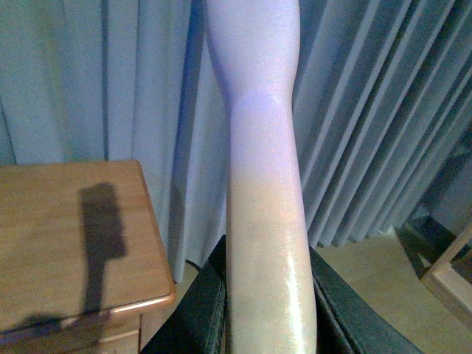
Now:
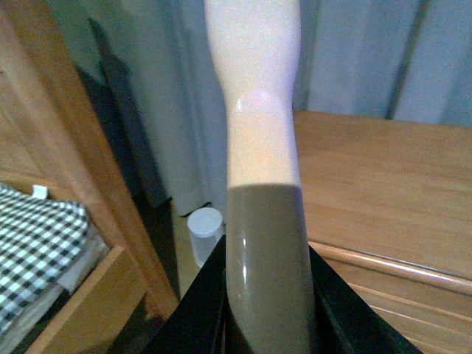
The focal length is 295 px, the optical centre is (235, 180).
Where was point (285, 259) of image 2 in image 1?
moved
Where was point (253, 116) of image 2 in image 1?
moved
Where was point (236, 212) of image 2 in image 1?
moved
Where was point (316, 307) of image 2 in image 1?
on the gripper
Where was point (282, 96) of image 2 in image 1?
moved
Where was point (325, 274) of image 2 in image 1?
on the gripper
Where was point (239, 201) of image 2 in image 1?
moved
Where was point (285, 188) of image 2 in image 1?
moved
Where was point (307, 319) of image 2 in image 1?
on the gripper
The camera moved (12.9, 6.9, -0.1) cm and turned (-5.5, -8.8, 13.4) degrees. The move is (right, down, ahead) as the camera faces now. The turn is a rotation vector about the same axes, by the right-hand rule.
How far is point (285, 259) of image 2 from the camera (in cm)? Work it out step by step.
In image 1: it moved, so can't triangulate
Depth by eye ≈ 7.4 cm
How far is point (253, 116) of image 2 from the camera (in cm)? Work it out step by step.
In image 1: it moved, so can't triangulate
Depth by eye ≈ 9.7 cm
